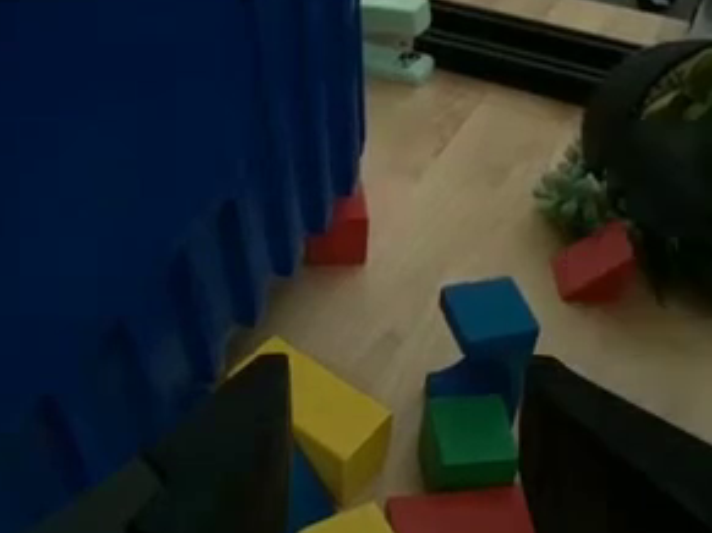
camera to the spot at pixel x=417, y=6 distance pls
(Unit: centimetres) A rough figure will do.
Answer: 54 centimetres, roughly.
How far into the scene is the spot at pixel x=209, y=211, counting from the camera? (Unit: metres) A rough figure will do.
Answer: It's roughly 0.26 metres from the lens.
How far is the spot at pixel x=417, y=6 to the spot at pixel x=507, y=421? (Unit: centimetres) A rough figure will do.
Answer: The distance is about 33 centimetres.
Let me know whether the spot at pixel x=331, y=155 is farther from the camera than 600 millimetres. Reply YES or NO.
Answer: NO
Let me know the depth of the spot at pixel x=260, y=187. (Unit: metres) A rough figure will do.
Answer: Somewhere near 0.29 metres.
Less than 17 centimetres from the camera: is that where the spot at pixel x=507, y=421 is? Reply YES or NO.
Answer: NO
